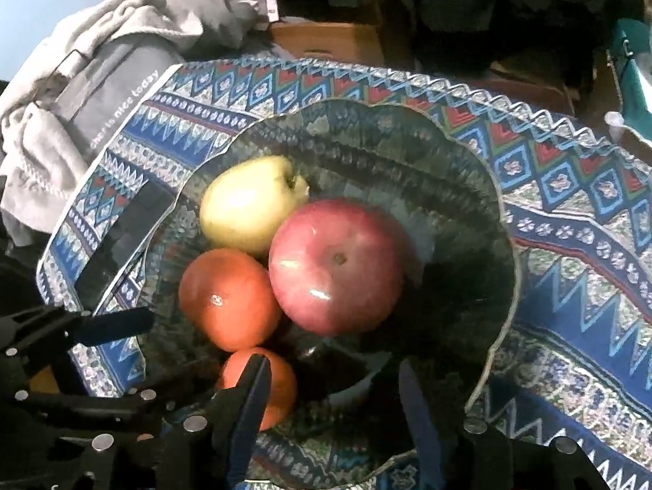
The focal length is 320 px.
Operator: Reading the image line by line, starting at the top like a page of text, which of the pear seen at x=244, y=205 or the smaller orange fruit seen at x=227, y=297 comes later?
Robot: the smaller orange fruit
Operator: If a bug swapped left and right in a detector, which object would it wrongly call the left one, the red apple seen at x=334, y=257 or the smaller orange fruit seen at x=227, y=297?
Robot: the red apple
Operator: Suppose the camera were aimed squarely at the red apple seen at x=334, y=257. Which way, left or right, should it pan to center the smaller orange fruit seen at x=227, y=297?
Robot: left
